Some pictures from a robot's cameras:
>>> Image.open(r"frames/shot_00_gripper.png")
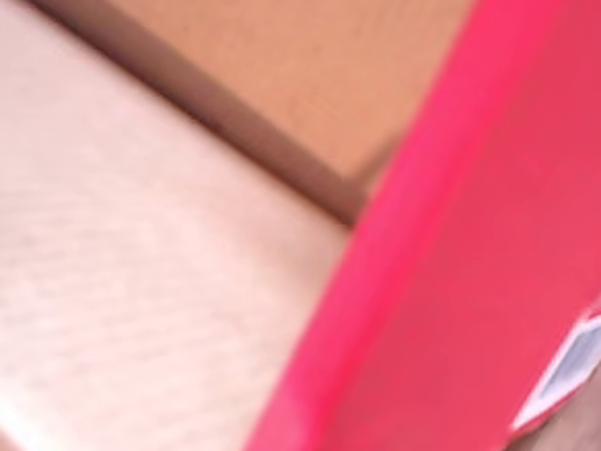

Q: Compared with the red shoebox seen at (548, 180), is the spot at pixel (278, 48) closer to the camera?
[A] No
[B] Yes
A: [A] No
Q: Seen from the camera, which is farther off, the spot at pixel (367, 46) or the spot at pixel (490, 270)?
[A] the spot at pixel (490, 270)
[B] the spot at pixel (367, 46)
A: [B] the spot at pixel (367, 46)
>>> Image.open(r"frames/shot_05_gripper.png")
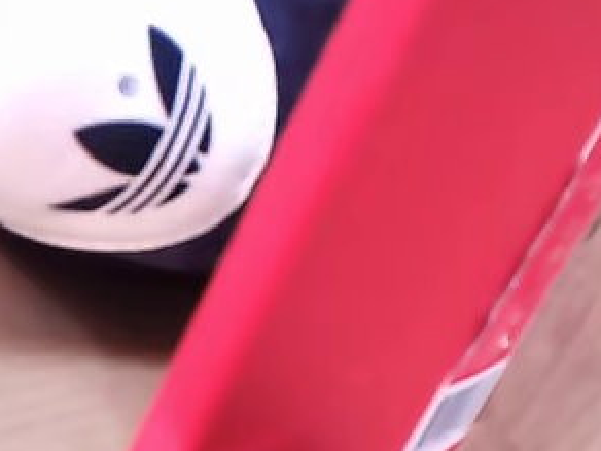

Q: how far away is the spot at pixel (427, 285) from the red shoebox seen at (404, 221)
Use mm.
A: 18 mm
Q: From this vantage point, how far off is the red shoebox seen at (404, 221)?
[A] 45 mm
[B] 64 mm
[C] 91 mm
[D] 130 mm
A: [C] 91 mm
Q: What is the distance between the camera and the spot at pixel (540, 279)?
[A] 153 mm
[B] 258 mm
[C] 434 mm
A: [A] 153 mm
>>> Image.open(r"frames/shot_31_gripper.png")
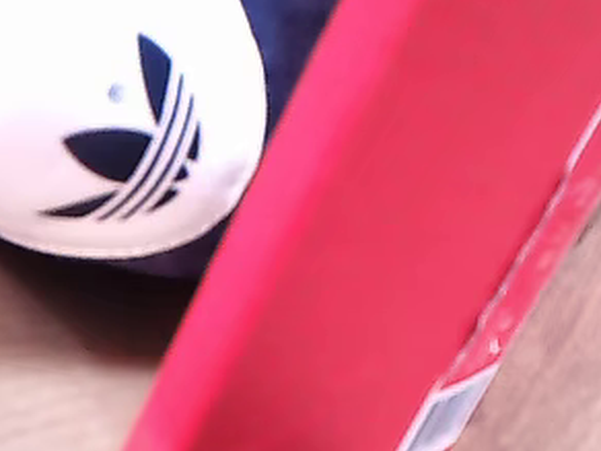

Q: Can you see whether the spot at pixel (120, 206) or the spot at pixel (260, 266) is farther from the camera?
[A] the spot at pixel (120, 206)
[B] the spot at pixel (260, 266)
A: [A] the spot at pixel (120, 206)
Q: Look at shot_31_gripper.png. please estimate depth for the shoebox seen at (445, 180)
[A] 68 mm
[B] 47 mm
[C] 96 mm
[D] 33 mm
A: [C] 96 mm
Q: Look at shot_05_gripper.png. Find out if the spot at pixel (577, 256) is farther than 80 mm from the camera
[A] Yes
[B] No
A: [A] Yes
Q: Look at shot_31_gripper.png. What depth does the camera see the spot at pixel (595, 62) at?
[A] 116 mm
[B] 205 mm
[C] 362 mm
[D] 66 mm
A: [A] 116 mm
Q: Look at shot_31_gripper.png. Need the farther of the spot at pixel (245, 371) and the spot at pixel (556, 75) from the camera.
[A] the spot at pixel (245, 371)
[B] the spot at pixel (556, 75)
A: [B] the spot at pixel (556, 75)
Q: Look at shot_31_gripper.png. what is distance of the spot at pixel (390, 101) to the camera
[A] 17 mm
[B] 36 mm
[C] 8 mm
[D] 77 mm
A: [D] 77 mm
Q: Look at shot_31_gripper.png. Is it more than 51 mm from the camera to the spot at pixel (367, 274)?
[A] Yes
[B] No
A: [A] Yes
